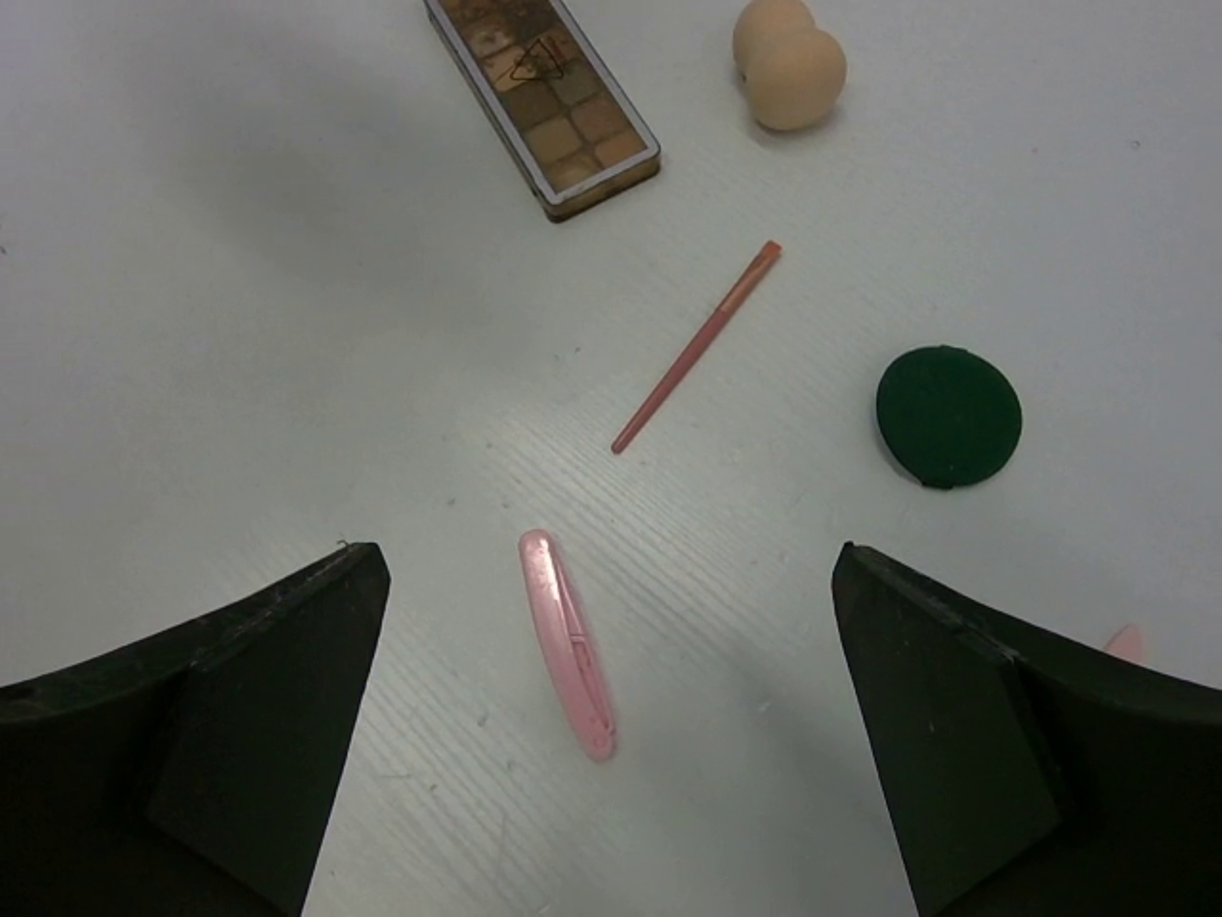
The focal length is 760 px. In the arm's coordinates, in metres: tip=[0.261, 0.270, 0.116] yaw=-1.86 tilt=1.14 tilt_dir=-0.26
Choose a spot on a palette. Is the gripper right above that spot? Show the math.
Palette: pixel (575, 134)
Going straight down, the gripper lands at: (628, 611)
Offset right in the image ≈ -0.019 m
Offset up in the image ≈ 0.191 m
Image right, in the arm's axes = (cos(yaw), sin(yaw)) = (cos(-1.86), sin(-1.86)) = (-0.285, -0.958)
Image up, in the arm's axes = (-sin(yaw), cos(yaw)) = (0.958, -0.285)
Move = offset right × image right + offset up × image up = -0.019 × (-0.285, -0.958) + 0.191 × (0.958, -0.285) = (0.188, -0.036) m
Goal = tip + move = (0.261, 0.270) + (0.188, -0.036) = (0.449, 0.234) m
Distance to move = √(0.188² + (-0.036)²) = 0.191 m
Lined up (within 0.02 m)? 0.191 ≥ 0.02, so no
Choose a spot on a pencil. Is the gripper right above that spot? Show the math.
Pencil: pixel (770, 253)
Going straight down, the gripper lands at: (628, 611)
Offset right in the image ≈ 0.057 m
Offset up in the image ≈ 0.136 m
Image right, in the arm's axes = (cos(yaw), sin(yaw)) = (cos(-1.86), sin(-1.86)) = (-0.285, -0.958)
Image up, in the arm's axes = (-sin(yaw), cos(yaw)) = (0.958, -0.285)
Move = offset right × image right + offset up × image up = 0.057 × (-0.285, -0.958) + 0.136 × (0.958, -0.285) = (0.114, -0.093) m
Goal = tip + move = (0.261, 0.270) + (0.114, -0.093) = (0.375, 0.177) m
Distance to move = √(0.114² + (-0.093)²) = 0.147 m
Lined up (within 0.02 m)? 0.147 ≥ 0.02, so no
